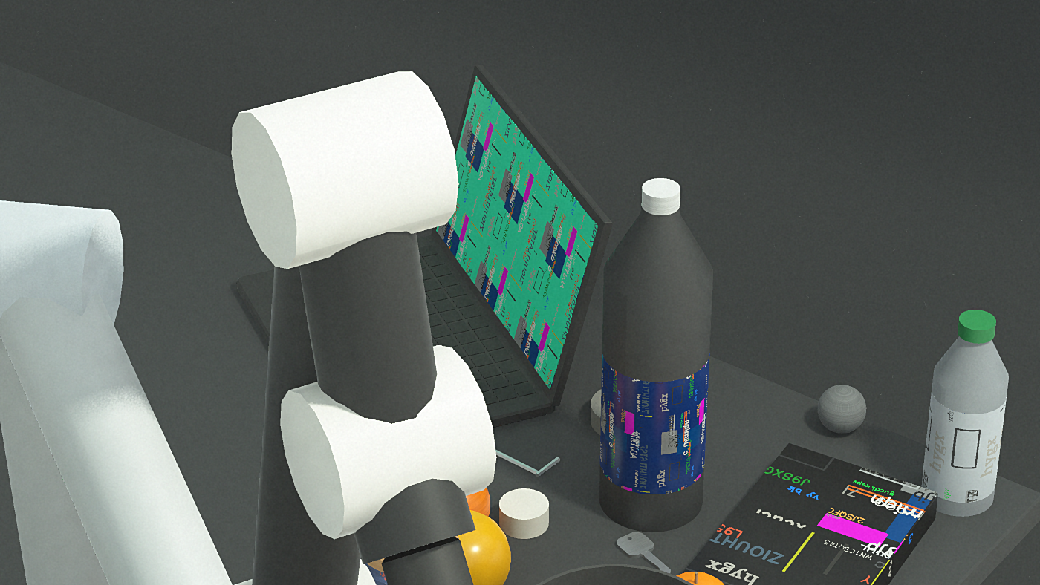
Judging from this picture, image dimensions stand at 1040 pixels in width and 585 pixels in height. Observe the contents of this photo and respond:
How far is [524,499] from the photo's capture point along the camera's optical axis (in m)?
2.189

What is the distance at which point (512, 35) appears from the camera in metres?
2.732

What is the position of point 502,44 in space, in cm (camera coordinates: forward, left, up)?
(274.7, 1.8, 26.1)

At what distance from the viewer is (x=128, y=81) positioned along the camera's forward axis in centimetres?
316.5

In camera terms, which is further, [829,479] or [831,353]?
[831,353]

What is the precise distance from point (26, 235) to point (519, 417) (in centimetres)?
75.8

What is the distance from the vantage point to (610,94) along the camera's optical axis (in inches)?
105.68

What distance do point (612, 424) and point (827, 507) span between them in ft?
0.637

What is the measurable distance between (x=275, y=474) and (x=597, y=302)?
113.4 centimetres

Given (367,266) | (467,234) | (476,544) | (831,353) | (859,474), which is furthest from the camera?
(831,353)

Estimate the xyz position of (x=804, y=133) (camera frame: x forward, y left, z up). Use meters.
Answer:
(2.549, -0.277, 0.156)

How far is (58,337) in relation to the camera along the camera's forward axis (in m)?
1.619

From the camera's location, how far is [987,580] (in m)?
2.669

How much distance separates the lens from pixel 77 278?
162.3cm

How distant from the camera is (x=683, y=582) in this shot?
1986mm

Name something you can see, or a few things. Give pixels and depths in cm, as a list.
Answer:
- ball [842,408]: 227.3 cm
- bottle [966,419]: 214.7 cm

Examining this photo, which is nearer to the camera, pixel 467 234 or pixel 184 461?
pixel 184 461

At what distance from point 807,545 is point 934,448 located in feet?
0.480
